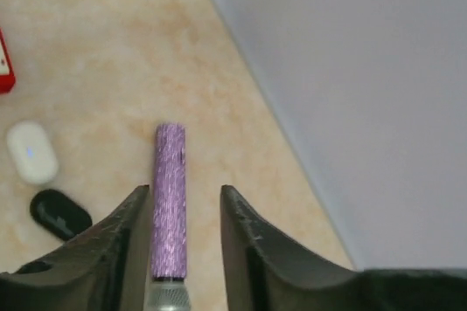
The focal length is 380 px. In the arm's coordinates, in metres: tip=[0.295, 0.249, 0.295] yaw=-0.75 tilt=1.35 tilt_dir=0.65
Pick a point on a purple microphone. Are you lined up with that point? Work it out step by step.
Purple microphone: pixel (169, 302)
Spot straight below the gripper: (10, 260)
Error right in the image ≈ 0.147 m
Error up in the image ≈ -0.035 m
Image right, in the arm's axes = (cos(yaw), sin(yaw)) = (cos(-0.75), sin(-0.75)) = (0.732, -0.682)
Image up, in the arm's axes = (-sin(yaw), cos(yaw)) = (0.682, 0.732)
Move = error right · image right + error up · image up = 0.147 · (0.732, -0.682) + (-0.035) · (0.682, 0.732) = (0.084, -0.126) m
Goal = tip + move = (0.295, 0.249) + (0.084, -0.126) = (0.379, 0.123) m
Distance to move = √(0.084² + (-0.126)²) = 0.151 m
Lined up (within 0.02 m)? 0.151 ≥ 0.02, so no
